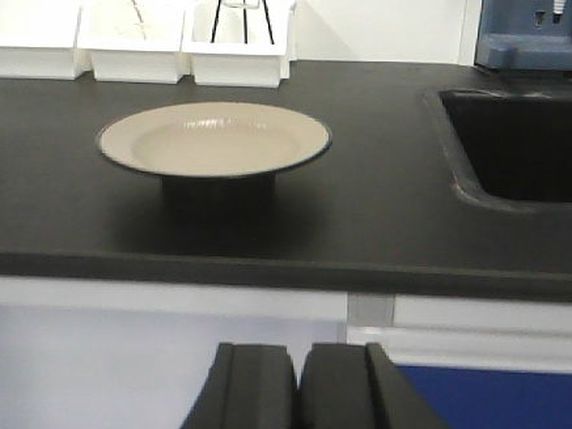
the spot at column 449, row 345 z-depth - 55.1 centimetres
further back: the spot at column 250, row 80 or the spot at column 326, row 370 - The spot at column 250, row 80
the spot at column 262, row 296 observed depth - 53.4 centimetres
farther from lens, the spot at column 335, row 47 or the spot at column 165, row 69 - The spot at column 335, row 47
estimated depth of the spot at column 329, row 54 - 119.1 centimetres
